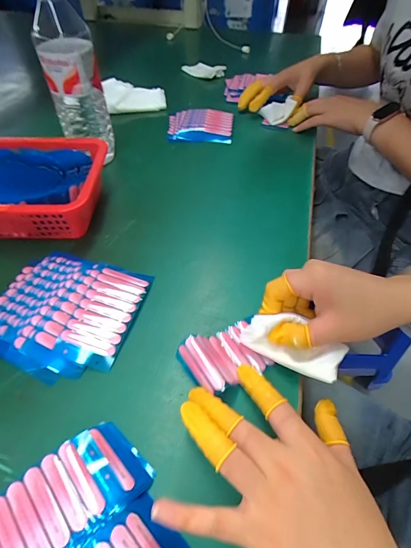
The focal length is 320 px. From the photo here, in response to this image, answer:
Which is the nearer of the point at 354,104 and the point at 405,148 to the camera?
the point at 405,148

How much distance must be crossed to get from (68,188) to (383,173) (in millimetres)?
537

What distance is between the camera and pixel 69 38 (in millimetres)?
380

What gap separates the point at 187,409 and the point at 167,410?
43 mm

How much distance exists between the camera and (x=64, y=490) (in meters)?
0.203

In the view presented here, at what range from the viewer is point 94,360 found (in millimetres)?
287

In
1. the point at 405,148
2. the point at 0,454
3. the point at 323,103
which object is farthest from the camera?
the point at 323,103

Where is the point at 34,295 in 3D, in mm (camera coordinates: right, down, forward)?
(-172, 22, 318)

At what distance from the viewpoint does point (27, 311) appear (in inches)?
12.02

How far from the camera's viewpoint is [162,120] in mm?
612

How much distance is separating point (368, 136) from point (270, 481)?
53.7 centimetres

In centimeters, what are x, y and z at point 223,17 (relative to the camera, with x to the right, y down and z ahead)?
(7.5, -110.1, 136.4)

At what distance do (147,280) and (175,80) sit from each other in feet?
2.441

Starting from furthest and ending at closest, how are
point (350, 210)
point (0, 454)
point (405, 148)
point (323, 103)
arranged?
1. point (350, 210)
2. point (323, 103)
3. point (405, 148)
4. point (0, 454)

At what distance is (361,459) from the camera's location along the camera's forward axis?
41.4 centimetres

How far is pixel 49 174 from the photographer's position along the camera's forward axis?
0.391 m

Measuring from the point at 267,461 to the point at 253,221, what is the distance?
0.506 metres

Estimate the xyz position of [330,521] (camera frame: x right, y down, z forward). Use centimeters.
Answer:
(7.4, 14.7, 18.9)

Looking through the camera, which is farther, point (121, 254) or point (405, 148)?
point (405, 148)

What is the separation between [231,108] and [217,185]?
175mm

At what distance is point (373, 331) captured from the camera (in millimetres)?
261

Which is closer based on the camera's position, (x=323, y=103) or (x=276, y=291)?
(x=276, y=291)

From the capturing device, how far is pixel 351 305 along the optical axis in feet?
0.842
